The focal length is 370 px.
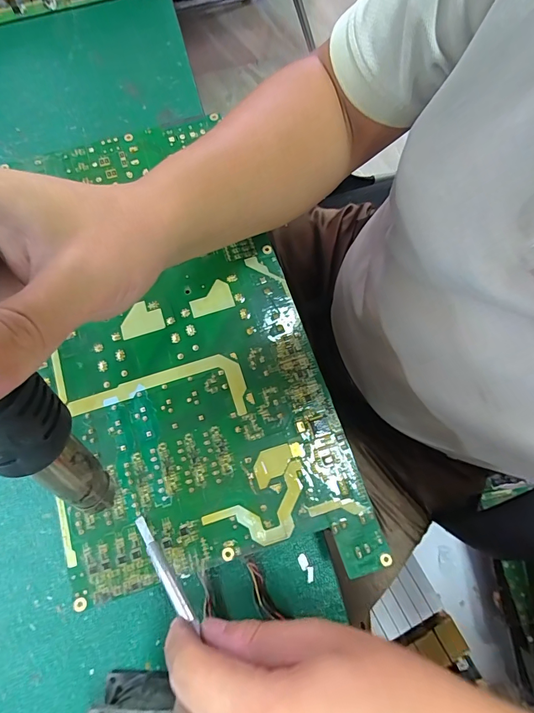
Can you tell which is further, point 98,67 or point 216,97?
point 216,97

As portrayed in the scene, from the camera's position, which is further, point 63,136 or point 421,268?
point 63,136

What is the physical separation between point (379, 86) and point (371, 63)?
1.5cm

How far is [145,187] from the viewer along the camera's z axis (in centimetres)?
16.7

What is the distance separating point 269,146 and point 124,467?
0.23 meters

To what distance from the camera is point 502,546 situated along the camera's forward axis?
44.7cm

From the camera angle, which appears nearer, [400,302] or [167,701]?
[167,701]

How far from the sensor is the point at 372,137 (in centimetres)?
28.9

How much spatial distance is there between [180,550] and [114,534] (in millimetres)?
45

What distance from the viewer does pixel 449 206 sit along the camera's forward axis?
24.7cm

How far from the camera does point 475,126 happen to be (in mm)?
219

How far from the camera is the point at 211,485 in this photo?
0.25m

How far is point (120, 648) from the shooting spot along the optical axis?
0.26 meters

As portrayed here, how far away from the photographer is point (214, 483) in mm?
252

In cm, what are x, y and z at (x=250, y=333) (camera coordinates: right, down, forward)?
(-1.4, -1.8, 27.4)

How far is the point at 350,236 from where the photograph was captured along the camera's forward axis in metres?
0.50

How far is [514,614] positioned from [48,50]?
1.10m

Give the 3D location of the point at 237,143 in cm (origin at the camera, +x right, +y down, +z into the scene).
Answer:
(-2.0, -12.9, 21.5)

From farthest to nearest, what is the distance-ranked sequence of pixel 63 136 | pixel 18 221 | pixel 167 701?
pixel 63 136, pixel 167 701, pixel 18 221

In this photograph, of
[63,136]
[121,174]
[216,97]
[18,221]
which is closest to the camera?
[18,221]

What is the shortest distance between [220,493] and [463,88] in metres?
0.28

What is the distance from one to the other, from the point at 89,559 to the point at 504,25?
37.5cm

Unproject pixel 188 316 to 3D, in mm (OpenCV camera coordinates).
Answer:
(-61, -31, 272)
